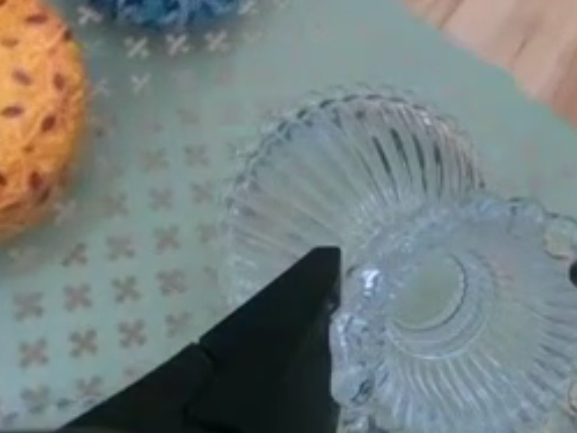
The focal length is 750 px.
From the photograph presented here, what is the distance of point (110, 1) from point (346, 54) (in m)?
0.073

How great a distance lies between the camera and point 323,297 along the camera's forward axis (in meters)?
0.089

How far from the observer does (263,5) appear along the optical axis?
0.771 feet

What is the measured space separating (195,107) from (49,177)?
5.8 centimetres

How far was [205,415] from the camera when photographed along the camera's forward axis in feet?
0.209

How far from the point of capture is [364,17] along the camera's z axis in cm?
24.0

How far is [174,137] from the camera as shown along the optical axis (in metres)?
0.219

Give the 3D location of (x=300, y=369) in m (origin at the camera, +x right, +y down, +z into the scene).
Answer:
(0.002, 0.015, 0.078)

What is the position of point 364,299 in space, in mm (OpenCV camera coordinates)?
(10, 11, 99)

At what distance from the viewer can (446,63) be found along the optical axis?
0.240 m

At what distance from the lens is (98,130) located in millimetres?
216

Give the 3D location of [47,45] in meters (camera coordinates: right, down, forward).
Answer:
(-0.054, -0.039, 0.178)

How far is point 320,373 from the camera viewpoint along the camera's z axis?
0.286 ft

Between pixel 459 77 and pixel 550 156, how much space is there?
0.040 m

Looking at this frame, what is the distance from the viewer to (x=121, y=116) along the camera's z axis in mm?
219

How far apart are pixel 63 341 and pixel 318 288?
0.124 m

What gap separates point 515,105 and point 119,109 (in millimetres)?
124

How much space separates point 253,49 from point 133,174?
2.08 inches
